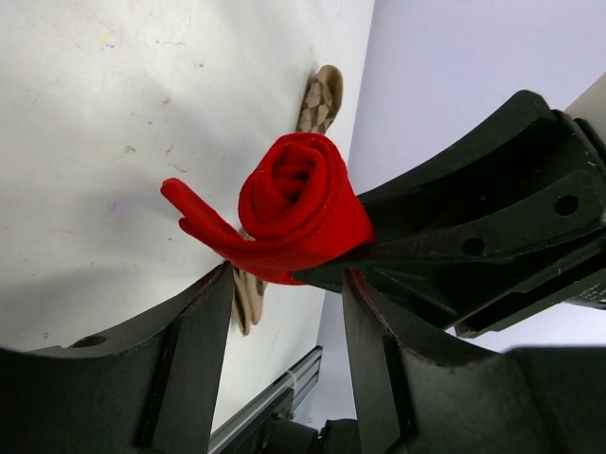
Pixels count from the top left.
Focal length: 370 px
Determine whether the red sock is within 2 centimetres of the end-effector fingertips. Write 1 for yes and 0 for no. 0
